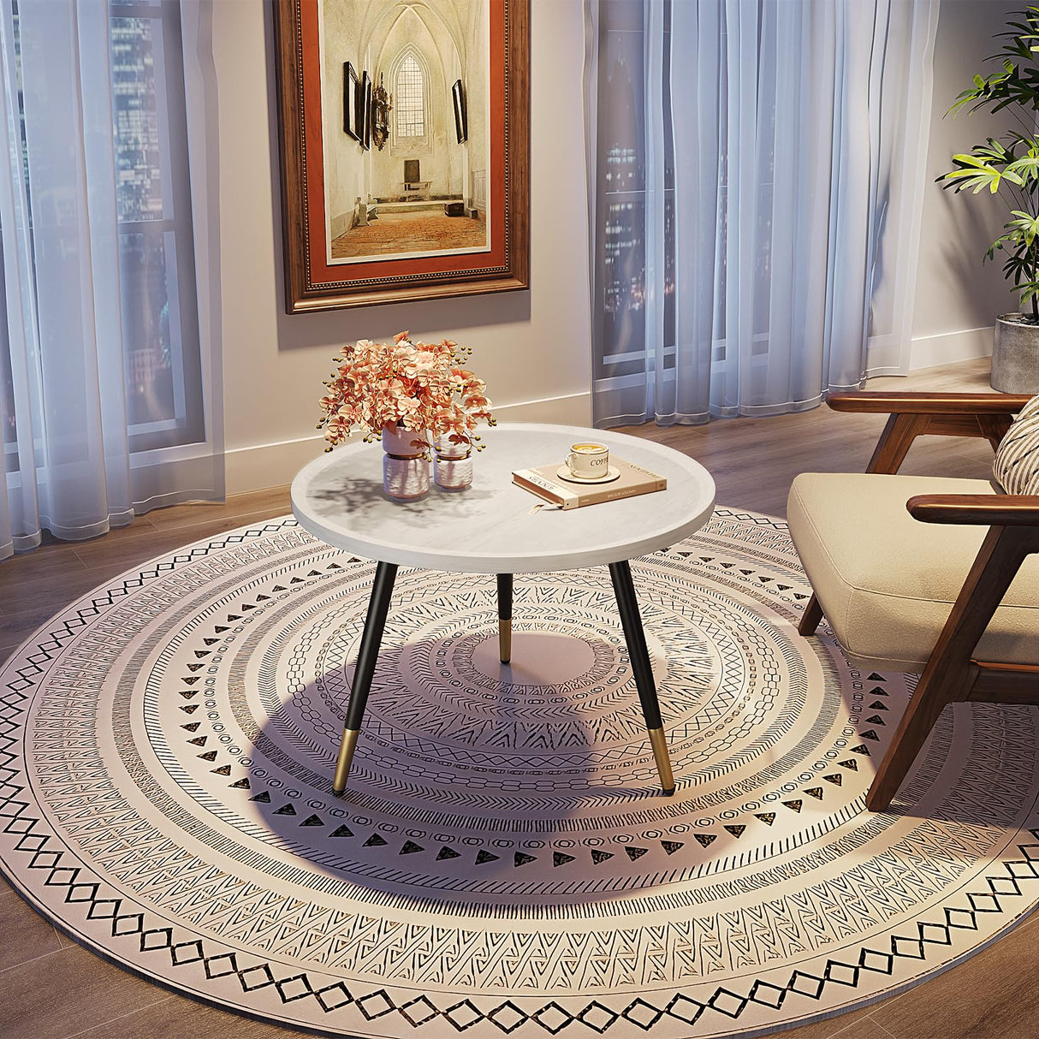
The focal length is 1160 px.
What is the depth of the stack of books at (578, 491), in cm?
246.3
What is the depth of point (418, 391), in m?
2.328
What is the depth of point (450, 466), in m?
2.482
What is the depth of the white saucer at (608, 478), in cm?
250.2
